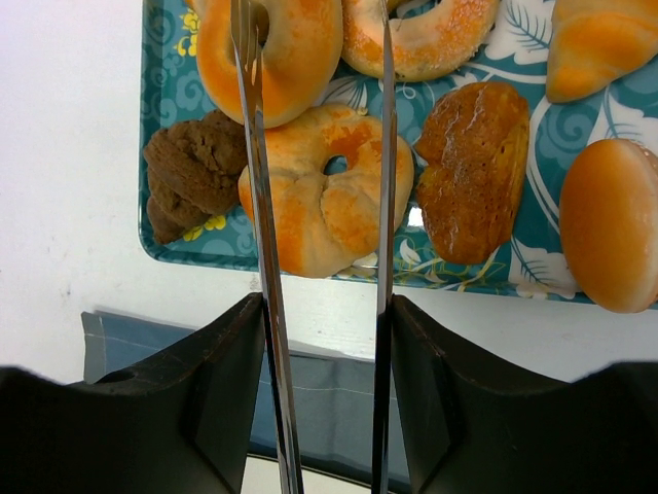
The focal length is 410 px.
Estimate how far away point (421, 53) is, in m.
0.22
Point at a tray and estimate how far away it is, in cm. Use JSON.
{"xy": [528, 267], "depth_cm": 23.6}
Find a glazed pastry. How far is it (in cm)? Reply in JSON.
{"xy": [609, 198], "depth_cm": 18.3}
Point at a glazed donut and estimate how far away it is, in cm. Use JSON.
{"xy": [325, 213], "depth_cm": 22.8}
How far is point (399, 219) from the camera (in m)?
0.24
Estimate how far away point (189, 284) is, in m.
0.32
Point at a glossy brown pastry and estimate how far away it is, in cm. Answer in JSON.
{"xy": [474, 139], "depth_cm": 21.1}
